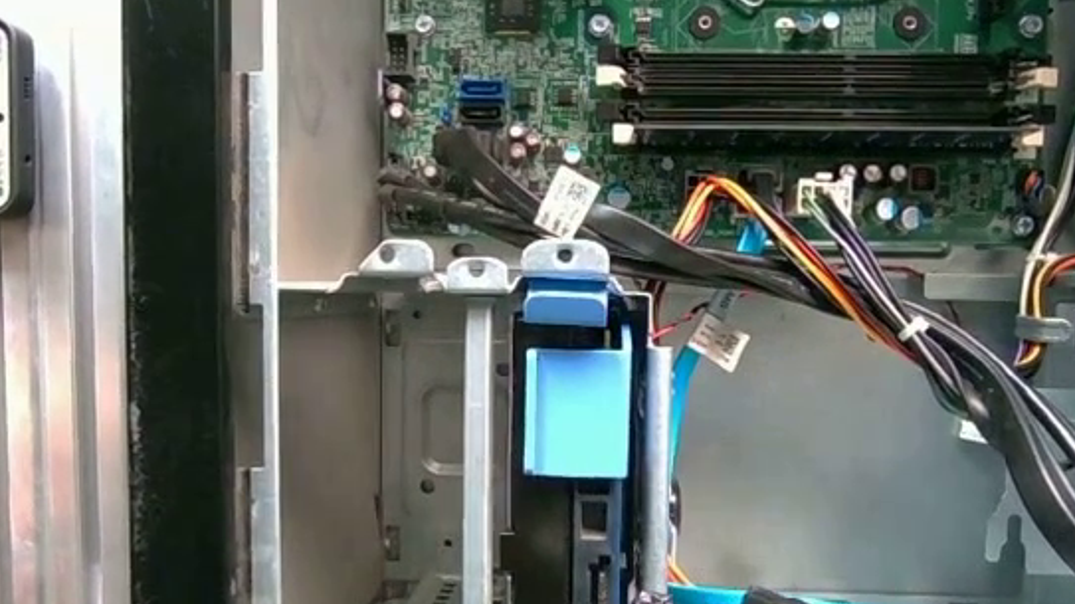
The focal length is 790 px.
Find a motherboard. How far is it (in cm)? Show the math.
Pixel: (784, 22)
Opposite edges: (387, 52), (1046, 52)
Span in the image = 1046 - 387 = 659 px
Real span: about 24.1 cm
Depth = focal length * real span / span in the image = 790 * 24.1 / 659 = 28.9 cm
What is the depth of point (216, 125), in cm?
14.2
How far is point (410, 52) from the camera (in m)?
0.29
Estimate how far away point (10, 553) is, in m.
0.33
